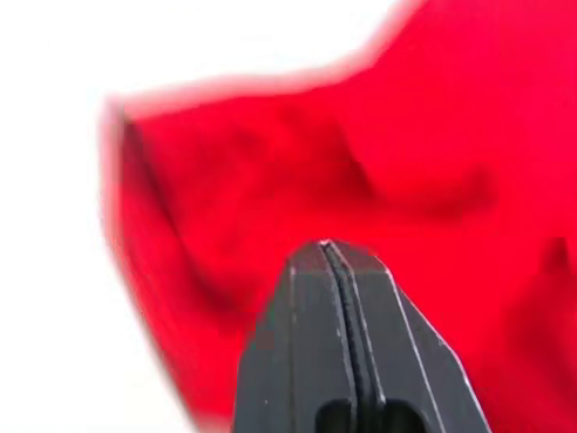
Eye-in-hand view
What's the distance to the point at column 387, row 283 from the camera position?
Roughly 7.5 cm.
What distance separates the point at column 364, row 345 from the camera?
Roughly 6.4 cm.
Has the point at column 334, row 342 got more than 8 cm of space between it and the camera? Answer yes or no.
No.
Judge whether the point at column 301, row 346 lies more than 20 cm away from the camera. Answer yes or no.
No.
So how far away from us is the point at column 373, row 297 in this picture?
Roughly 7.1 cm.
Let me know whether the point at column 276, row 407 is farther from the camera than 9 cm. Answer yes or no.
No.
At what distance from the camera does the point at column 372, row 303 appear?
Roughly 7.0 cm.
